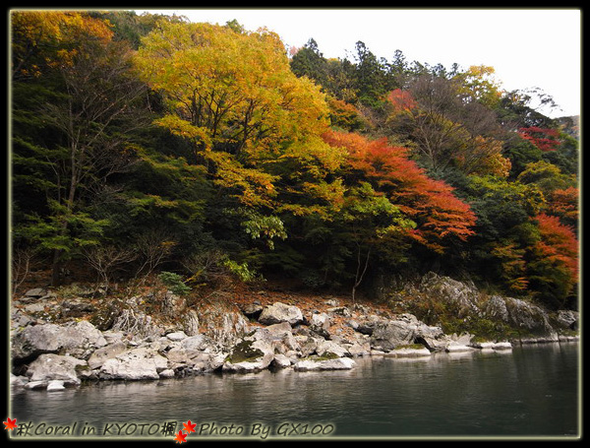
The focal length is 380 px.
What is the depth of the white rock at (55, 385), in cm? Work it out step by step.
Opposite edges: (46, 388), (65, 387)
Actual size: about 39.2 cm
Size in pixels = sqrt((65 - 46)^2 + (388 - 387)^2) = 19 px
Distance from the camera = focal length * actual size / size in pixels = 380 * 39.2 / 19 = 784.0 cm
